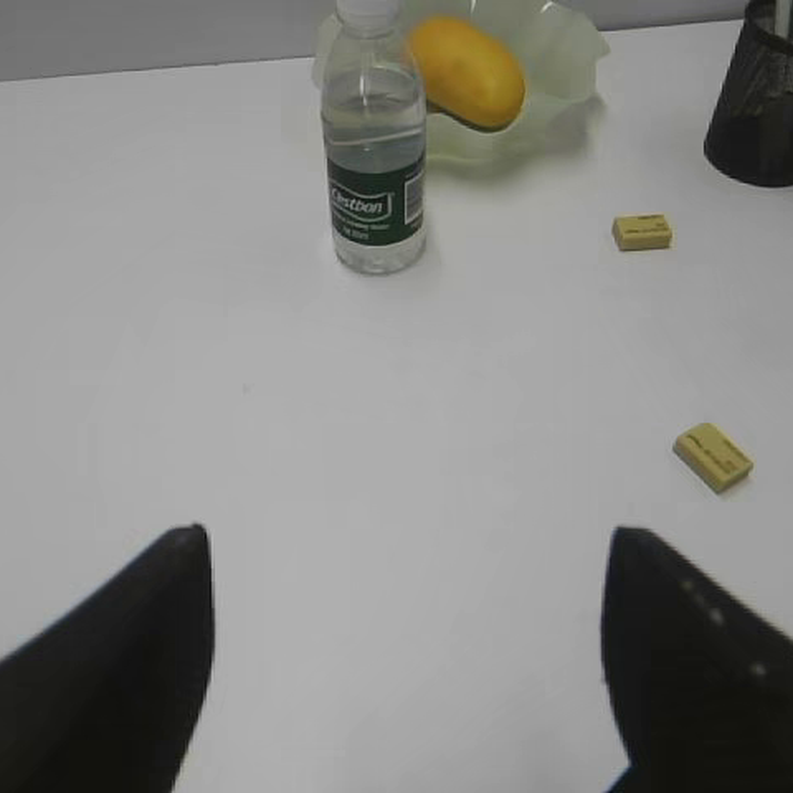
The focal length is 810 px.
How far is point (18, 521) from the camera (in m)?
0.397
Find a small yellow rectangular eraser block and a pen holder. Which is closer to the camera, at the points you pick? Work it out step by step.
Small yellow rectangular eraser block: at (704, 446), depth ≈ 40.8 cm
Pen holder: at (785, 91), depth ≈ 52.1 cm
Depths: 40.8 < 52.1
Closer to the camera: small yellow rectangular eraser block
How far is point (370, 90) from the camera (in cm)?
43.3
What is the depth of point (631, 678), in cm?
10.7
